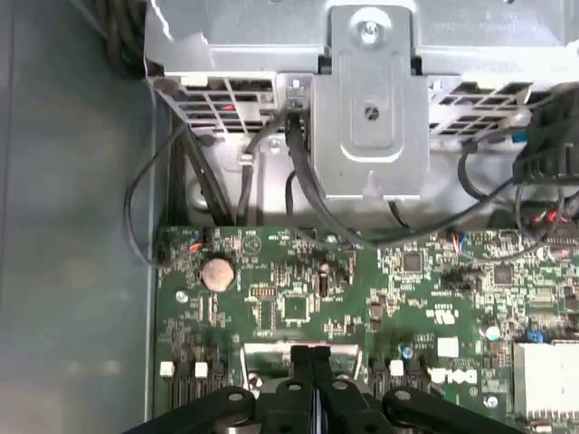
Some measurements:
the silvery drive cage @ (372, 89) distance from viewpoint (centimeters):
15.1
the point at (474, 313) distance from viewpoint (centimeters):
22.6
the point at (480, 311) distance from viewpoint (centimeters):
22.6
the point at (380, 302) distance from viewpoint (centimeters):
22.6
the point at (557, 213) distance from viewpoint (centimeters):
21.7
